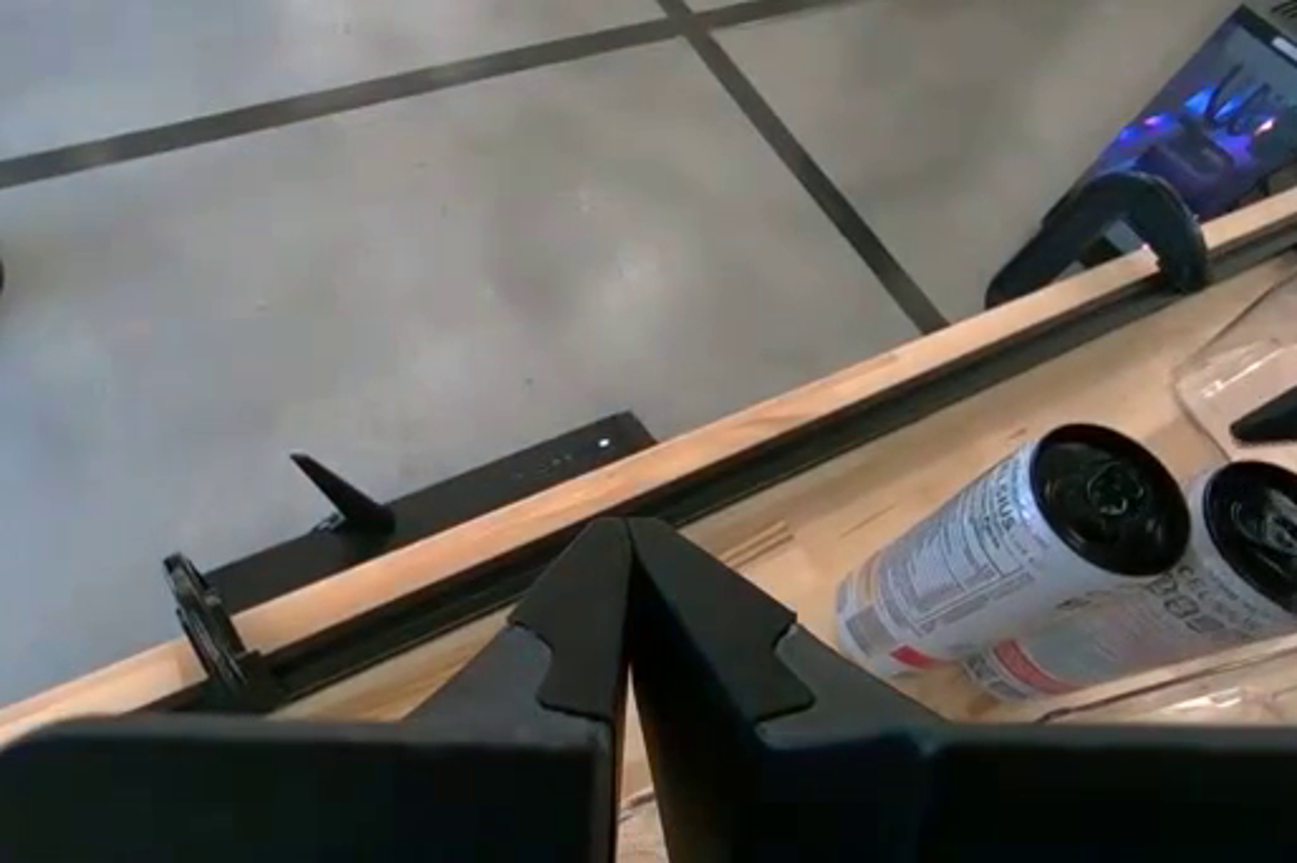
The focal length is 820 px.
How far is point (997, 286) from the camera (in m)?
0.642
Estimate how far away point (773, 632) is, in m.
0.072
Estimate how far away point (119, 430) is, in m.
1.315
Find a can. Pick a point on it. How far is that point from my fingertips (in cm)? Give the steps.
Where the fingertips would meet: at (636, 558), depth ~ 11.0 cm
Can: at (1063, 531), depth ~ 25.6 cm
Ahead = object depth - fingertip depth = 25.6 - 11.0 = 14.6 cm
Right of the fingertips ~ 14.9 cm
Down from the fingertips ~ 1.7 cm
Total distance = sqrt(ahead**2 + right**2 + down**2) = sqrt(14.6**2 + 14.9**2 + 1.7**2) = 20.9 cm
